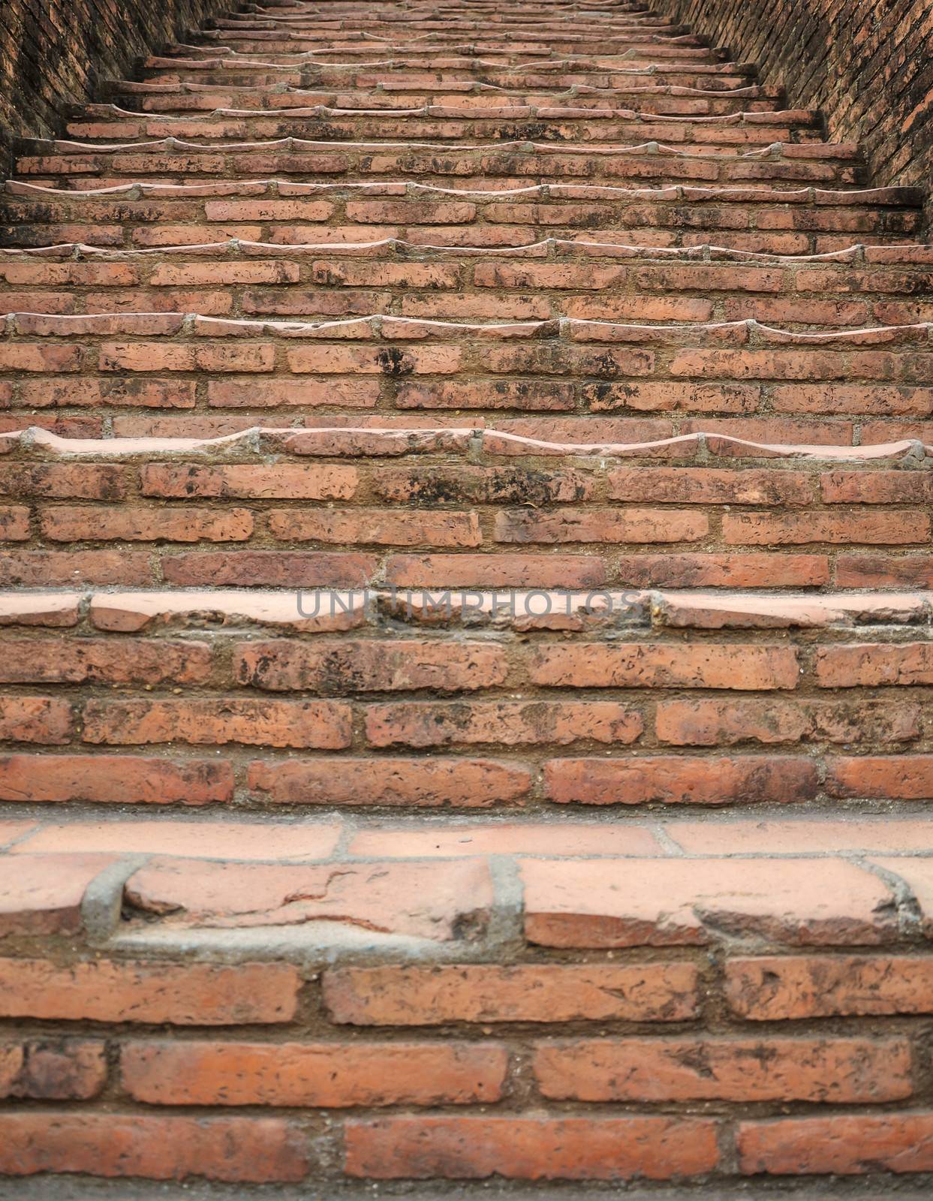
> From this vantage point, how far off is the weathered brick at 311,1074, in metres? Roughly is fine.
About 0.85 metres.
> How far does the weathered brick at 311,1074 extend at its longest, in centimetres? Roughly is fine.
About 28 centimetres.
